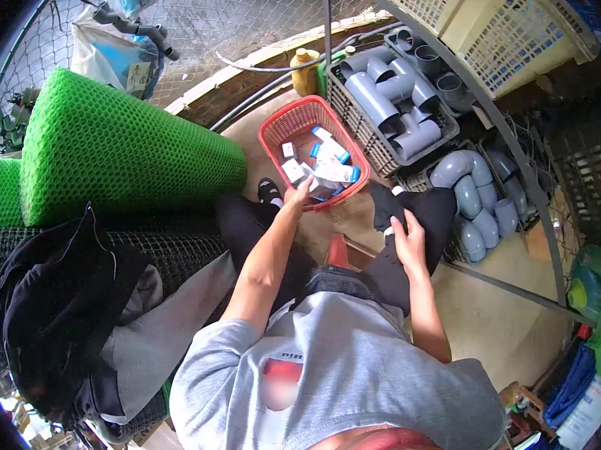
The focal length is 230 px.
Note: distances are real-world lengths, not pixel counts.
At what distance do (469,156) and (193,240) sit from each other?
101.6 centimetres

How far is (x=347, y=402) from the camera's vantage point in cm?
17.2

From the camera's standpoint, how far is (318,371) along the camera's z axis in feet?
0.712

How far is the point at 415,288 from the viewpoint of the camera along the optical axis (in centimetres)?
42.5

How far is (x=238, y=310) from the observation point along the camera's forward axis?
35.4 centimetres

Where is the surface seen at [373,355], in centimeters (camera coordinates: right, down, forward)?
(9.1, 16.6, 25.0)

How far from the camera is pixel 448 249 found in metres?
0.888

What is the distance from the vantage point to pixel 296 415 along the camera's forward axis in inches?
6.29

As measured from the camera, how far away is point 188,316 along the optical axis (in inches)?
16.06

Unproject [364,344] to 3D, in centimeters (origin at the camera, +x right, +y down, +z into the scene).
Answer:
(8.8, 16.7, 28.4)

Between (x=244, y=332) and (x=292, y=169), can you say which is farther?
(x=292, y=169)

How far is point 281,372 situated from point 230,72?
1225 mm

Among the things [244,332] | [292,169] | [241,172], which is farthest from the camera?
[241,172]

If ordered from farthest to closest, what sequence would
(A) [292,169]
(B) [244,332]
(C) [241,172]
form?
(C) [241,172] → (A) [292,169] → (B) [244,332]

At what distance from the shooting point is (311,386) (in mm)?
195

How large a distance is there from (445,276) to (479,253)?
18.51 inches

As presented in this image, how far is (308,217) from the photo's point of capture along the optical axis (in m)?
1.198

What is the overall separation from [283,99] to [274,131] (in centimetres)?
29.9

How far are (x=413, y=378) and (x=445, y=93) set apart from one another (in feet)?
2.897

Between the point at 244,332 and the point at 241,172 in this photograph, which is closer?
the point at 244,332

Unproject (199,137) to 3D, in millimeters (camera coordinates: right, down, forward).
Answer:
(-391, -336, 786)

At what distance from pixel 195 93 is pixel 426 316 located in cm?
131.4
